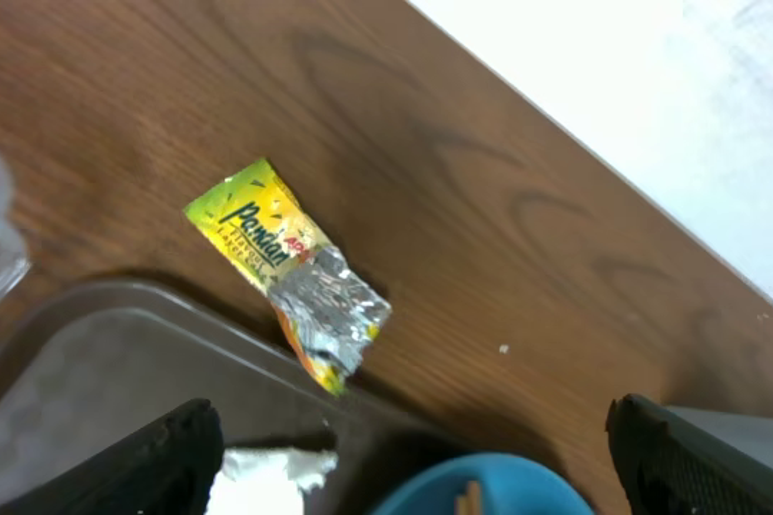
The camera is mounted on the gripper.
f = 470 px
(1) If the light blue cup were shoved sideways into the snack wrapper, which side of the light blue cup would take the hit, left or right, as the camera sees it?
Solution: left
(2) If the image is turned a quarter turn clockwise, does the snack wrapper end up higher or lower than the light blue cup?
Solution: higher
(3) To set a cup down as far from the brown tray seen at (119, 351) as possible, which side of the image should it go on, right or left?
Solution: right
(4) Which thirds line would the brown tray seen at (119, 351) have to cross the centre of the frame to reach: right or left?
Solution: right
